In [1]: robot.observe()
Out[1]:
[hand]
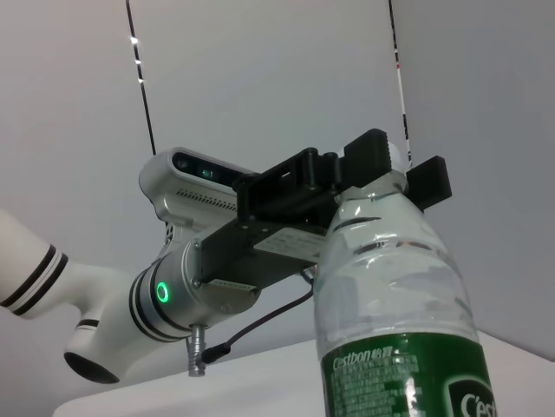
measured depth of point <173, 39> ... 76.5cm
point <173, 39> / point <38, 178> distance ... 27.2cm
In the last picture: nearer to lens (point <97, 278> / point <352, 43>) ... point <97, 278>
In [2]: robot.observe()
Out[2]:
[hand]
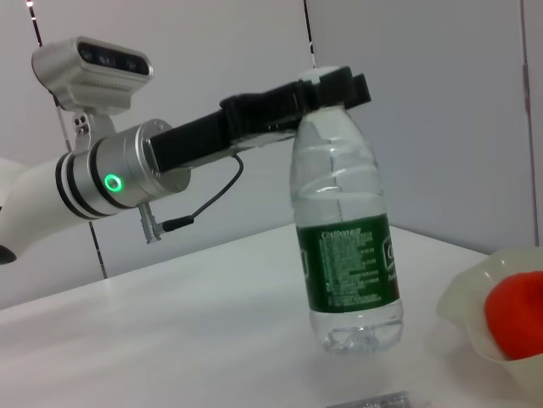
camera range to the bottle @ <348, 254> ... 27.8cm
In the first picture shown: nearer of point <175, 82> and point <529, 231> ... point <529, 231>
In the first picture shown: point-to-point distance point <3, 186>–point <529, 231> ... 67.8cm
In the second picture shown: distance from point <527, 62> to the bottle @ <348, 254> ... 34.5cm
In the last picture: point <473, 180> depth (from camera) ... 60.4cm
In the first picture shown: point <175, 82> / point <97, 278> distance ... 39.4cm
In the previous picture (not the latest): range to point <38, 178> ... 72.5cm
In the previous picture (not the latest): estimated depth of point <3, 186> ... 71.4cm
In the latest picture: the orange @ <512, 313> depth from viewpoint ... 37.3cm
